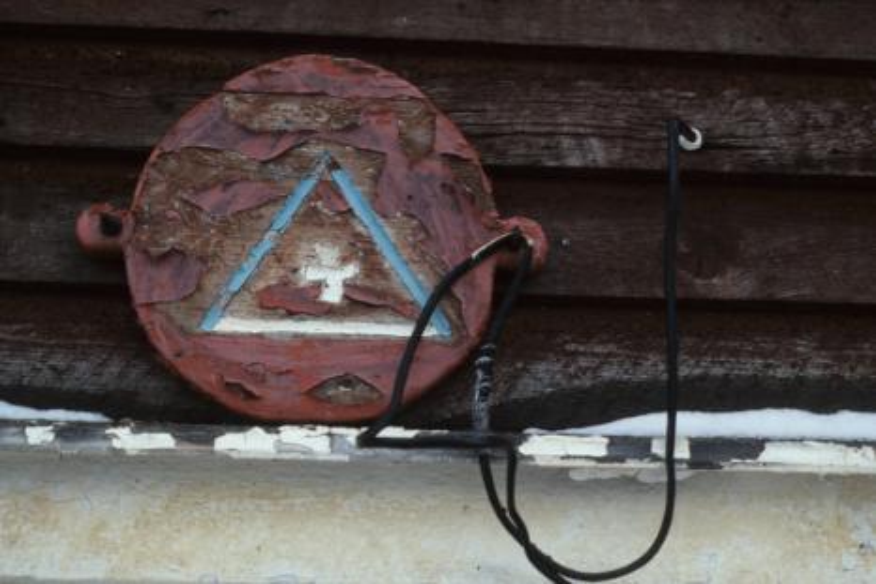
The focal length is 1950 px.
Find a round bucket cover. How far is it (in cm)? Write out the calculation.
Position in the image: (311, 239)
Opposite edges: (164, 355), (453, 126)
Size in the image = √((453 − 164)² + (355 − 126)²) = 369 px
True size ≈ 30.0 cm
Distance from the camera = focal length × true size ÷ size in the image = 1950 × 30.0 ÷ 369 = 158.5 cm
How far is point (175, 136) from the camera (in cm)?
159.2
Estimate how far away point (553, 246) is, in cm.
162.0
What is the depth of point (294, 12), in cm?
163.5
